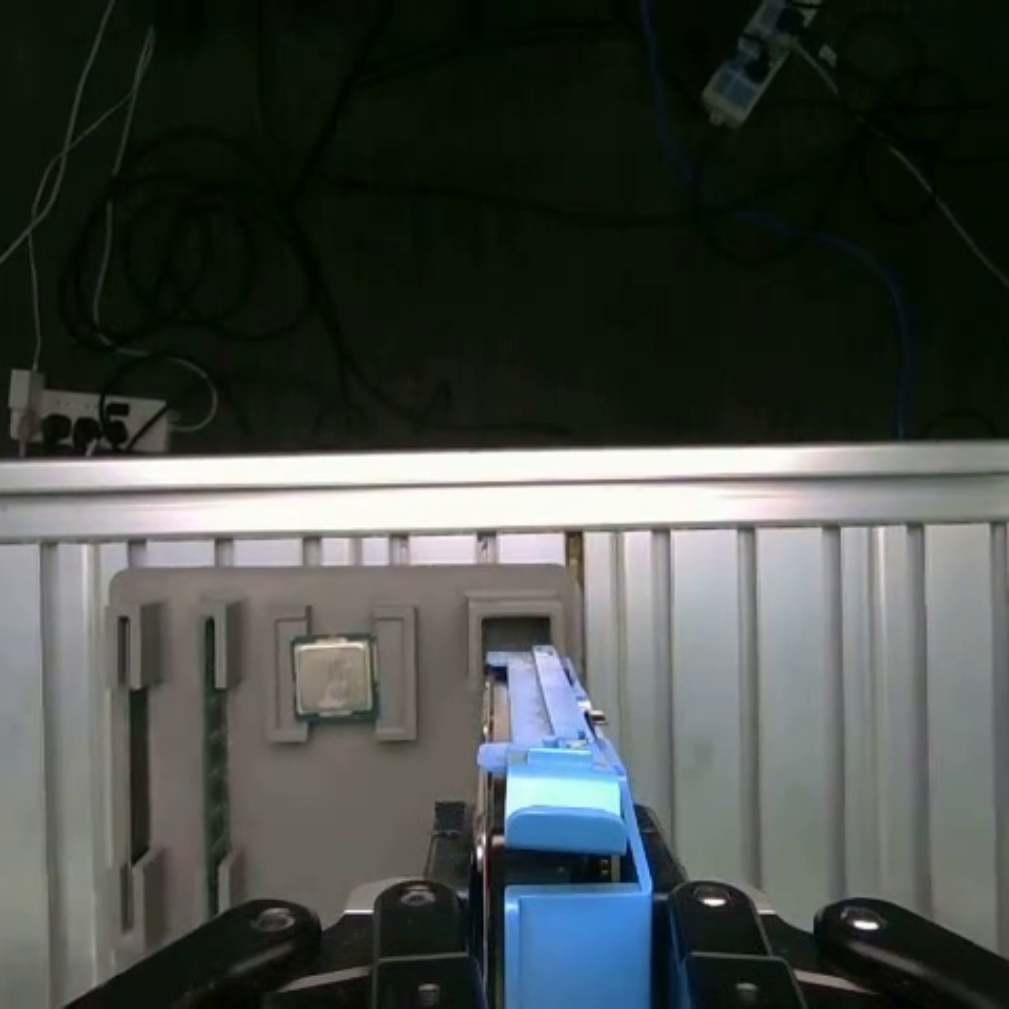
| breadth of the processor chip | 3.4 centimetres |
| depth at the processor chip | 35.7 centimetres |
